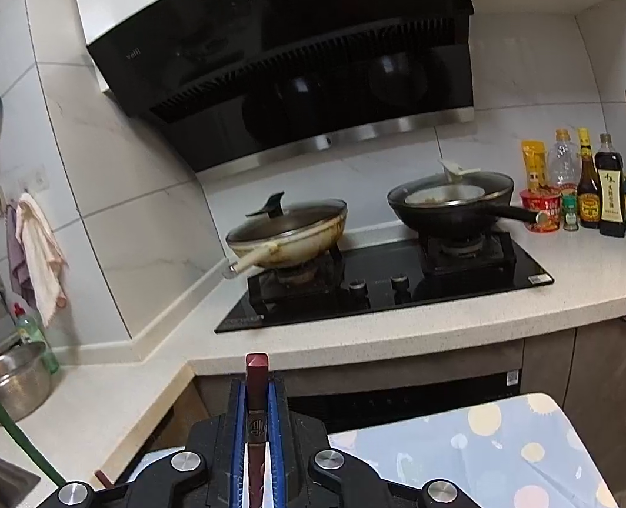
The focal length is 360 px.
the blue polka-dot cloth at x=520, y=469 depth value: 34.5 cm
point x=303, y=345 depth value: 66.5 cm
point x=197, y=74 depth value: 77.5 cm
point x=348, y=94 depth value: 93.2 cm
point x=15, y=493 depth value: 34.7 cm
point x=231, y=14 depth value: 67.1 cm
